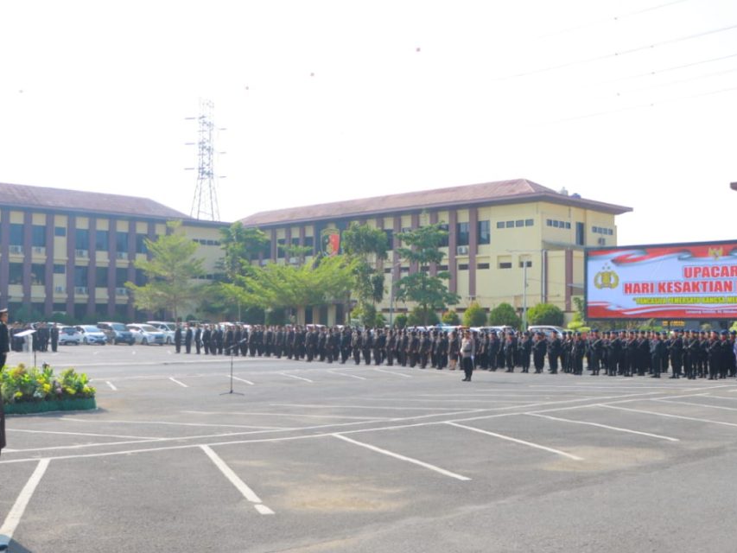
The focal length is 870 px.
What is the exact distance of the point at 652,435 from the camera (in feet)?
44.8

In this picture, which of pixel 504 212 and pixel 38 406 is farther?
pixel 504 212

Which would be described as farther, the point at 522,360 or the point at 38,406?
the point at 522,360

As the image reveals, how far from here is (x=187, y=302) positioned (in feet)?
235

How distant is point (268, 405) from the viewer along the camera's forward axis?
705 inches

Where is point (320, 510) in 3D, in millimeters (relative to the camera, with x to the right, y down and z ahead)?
(-461, 2220, 8277)

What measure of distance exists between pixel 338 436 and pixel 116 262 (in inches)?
2490

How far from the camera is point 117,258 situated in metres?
73.0

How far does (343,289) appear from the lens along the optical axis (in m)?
62.0

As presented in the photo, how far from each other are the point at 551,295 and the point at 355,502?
53609mm

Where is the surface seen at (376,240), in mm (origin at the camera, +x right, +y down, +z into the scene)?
(546, -2577, 62798)

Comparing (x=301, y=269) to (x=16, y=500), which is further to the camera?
(x=301, y=269)

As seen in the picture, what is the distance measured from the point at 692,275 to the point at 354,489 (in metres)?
30.4

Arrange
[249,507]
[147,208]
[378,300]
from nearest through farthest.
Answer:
[249,507] < [378,300] < [147,208]

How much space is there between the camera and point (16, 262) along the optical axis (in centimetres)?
6727

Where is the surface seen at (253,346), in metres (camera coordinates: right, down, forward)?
(-5.37, 3.25, 40.53)

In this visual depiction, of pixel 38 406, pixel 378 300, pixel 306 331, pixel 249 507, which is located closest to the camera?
pixel 249 507

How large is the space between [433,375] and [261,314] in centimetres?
4294

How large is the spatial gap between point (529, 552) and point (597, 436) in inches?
276

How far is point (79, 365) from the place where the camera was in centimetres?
3135

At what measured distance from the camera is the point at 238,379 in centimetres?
2525

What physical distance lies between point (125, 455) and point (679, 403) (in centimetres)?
1251

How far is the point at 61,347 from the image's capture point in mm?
49579
